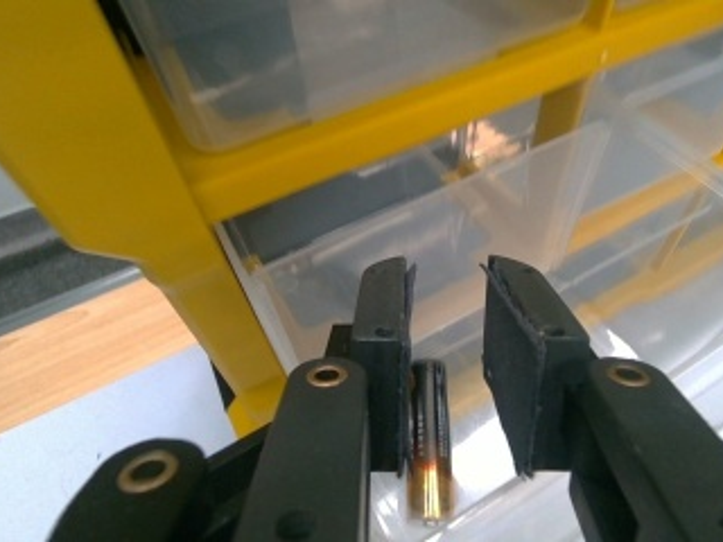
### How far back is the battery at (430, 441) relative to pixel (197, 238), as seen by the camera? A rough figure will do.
3 centimeters.

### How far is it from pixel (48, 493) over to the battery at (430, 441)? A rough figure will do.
Close to 25 centimeters.

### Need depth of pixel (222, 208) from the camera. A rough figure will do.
The depth is 11 centimeters.

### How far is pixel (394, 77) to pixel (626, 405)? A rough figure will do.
I get 9 centimeters.

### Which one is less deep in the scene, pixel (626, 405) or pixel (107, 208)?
Pretty sure it's pixel (626, 405).

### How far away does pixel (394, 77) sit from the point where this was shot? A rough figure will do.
Its depth is about 12 centimeters.

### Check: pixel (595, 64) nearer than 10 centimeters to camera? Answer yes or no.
No.

